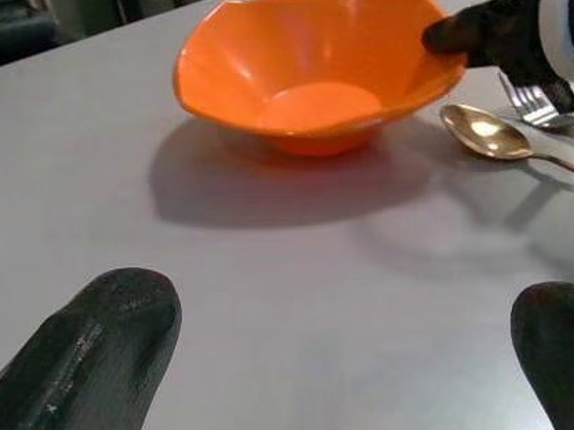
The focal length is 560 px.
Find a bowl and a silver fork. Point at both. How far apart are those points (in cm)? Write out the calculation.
Bowl: pixel (304, 70), depth ≈ 42.9 cm
Silver fork: pixel (531, 104), depth ≈ 36.1 cm
Difference across the image ≈ 15.3 cm
Depth difference = 42.9 - 36.1 = 6.8 cm
Distance = √(difference across the image² + depth difference²) = √(15.3² + 6.8²) = 16.7 cm
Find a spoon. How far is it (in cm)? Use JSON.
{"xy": [479, 131], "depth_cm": 35.4}
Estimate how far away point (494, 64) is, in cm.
33.0
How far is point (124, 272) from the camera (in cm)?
8.9
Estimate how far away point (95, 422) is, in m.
0.069
